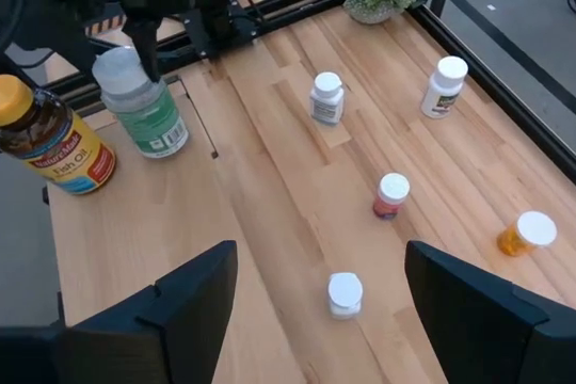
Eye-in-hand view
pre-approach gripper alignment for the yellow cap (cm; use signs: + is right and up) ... [-26.3, 2.8]
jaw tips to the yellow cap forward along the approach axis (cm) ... 20.7
